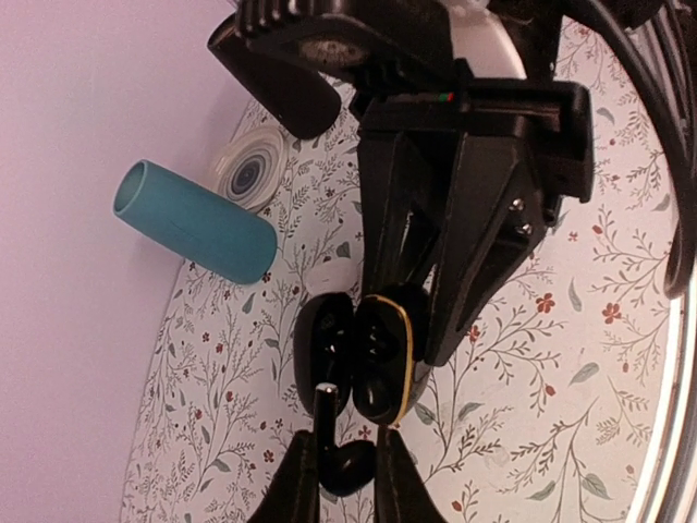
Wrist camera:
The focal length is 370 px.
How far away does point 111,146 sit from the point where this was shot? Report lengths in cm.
50 centimeters

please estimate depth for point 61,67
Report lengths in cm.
41 centimeters

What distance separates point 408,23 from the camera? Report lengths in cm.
7 centimeters

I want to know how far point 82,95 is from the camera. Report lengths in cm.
45 centimeters

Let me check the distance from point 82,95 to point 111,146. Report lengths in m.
0.10 meters

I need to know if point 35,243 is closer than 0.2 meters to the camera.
no

